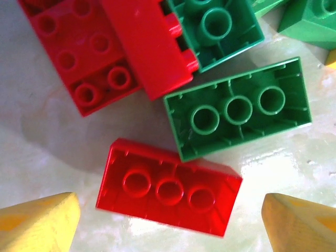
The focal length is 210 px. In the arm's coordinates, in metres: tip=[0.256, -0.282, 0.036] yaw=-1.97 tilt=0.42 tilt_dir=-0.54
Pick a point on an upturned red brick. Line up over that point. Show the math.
Upturned red brick: pixel (169, 187)
Spot straight below the gripper: (169, 187)
Error right in the image: about -0.001 m
Error up in the image: about 0.000 m
Image right, in the arm's axes = (cos(yaw), sin(yaw)) = (cos(-1.97), sin(-1.97)) = (-0.389, -0.921)
Image up, in the arm's axes = (-sin(yaw), cos(yaw)) = (0.921, -0.389)
Move = error right * image right + error up * image up = -0.001 * (-0.389, -0.921) + 0.000 * (0.921, -0.389) = (0.000, 0.001) m
Goal = tip + move = (0.256, -0.282) + (0.000, 0.001) = (0.256, -0.281) m
Distance to move = sqrt(0.000^2 + 0.001^2) = 0.001 m
Already lined up (within 0.02 m)? 0.001 < 0.02, so yes
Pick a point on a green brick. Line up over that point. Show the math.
Green brick: pixel (239, 109)
Spot straight below the gripper: (169, 187)
Error right in the image: about 0.033 m
Error up in the image: about 0.038 m
Image right, in the arm's axes = (cos(yaw), sin(yaw)) = (cos(-1.97), sin(-1.97)) = (-0.389, -0.921)
Image up, in the arm's axes = (-sin(yaw), cos(yaw)) = (0.921, -0.389)
Move = error right * image right + error up * image up = 0.033 * (-0.389, -0.921) + 0.038 * (0.921, -0.389) = (0.022, -0.045) m
Goal = tip + move = (0.256, -0.282) + (0.022, -0.045) = (0.278, -0.327) m
Distance to move = sqrt(0.022^2 + (-0.045)^2) = 0.050 m
Already lined up (within 0.02 m)? 0.050 >= 0.02, so no
